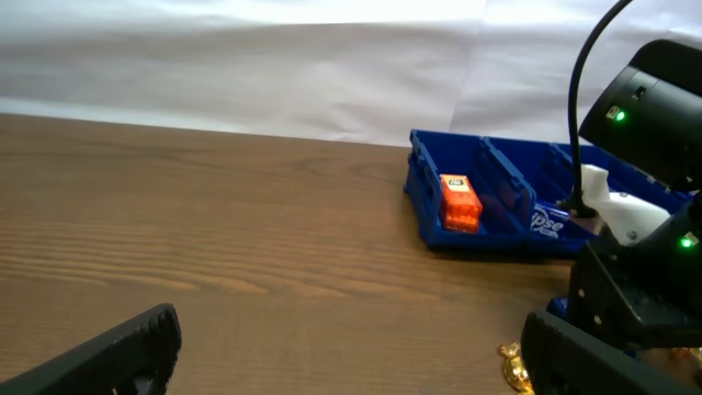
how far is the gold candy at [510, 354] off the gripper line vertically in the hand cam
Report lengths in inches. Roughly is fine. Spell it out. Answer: Seven inches down.
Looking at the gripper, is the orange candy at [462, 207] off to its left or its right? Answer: Right.
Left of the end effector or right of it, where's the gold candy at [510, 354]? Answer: Right.
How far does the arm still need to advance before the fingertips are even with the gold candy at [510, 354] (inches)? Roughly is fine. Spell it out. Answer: Five inches.
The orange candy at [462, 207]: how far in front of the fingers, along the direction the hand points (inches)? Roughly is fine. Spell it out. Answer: Eleven inches.
